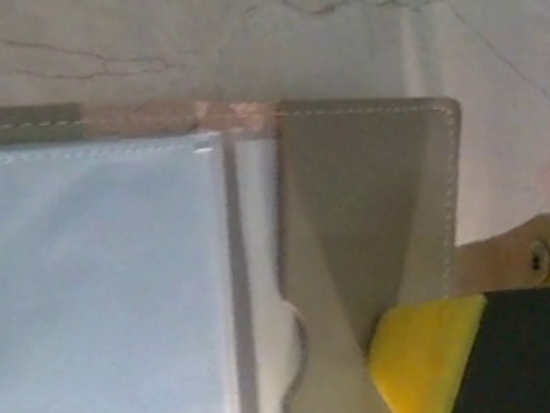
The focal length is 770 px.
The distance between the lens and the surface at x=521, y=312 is 6 inches.
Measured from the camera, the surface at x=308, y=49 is 7 inches away.
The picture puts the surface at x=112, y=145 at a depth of 5 inches.
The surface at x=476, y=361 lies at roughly 6 inches from the camera.
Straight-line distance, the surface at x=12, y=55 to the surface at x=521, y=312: 4 inches.
